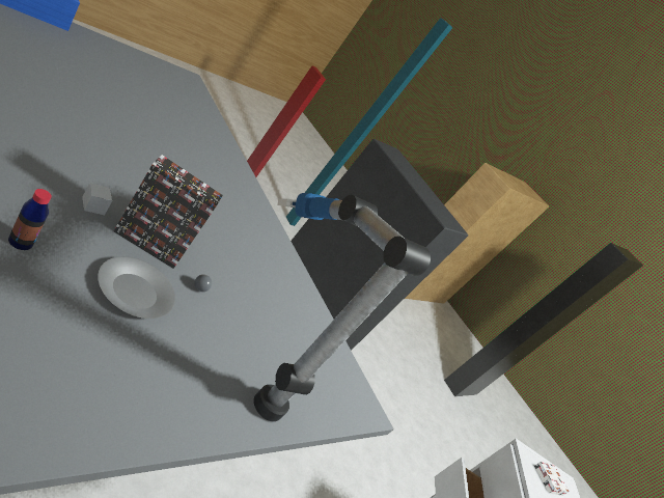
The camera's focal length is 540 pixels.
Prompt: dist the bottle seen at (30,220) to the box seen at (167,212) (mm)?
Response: about 295 millimetres

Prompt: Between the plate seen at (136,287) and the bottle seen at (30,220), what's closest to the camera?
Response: the bottle

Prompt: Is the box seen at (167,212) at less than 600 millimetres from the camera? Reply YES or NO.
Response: NO

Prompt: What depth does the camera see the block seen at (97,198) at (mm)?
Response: about 1228 millimetres

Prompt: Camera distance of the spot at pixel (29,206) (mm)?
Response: about 993 millimetres

